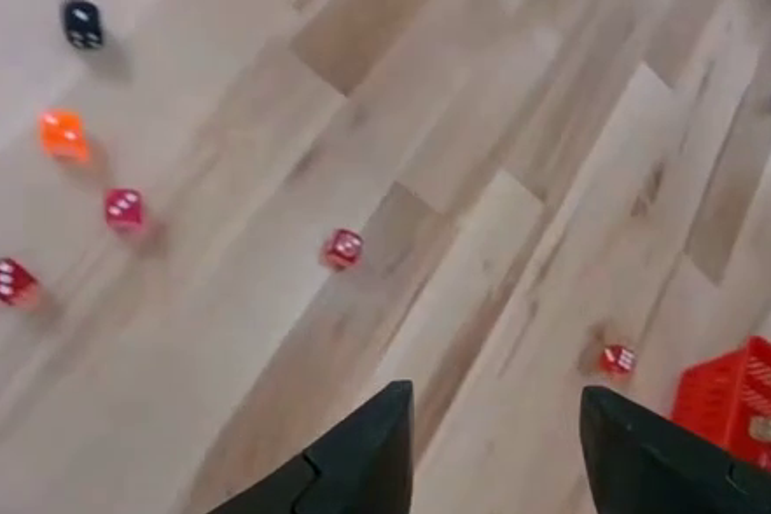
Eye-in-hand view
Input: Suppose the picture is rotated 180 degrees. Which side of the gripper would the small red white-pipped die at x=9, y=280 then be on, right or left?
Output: right
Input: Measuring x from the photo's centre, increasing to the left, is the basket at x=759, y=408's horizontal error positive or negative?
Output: negative
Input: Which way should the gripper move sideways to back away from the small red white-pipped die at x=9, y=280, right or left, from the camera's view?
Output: right
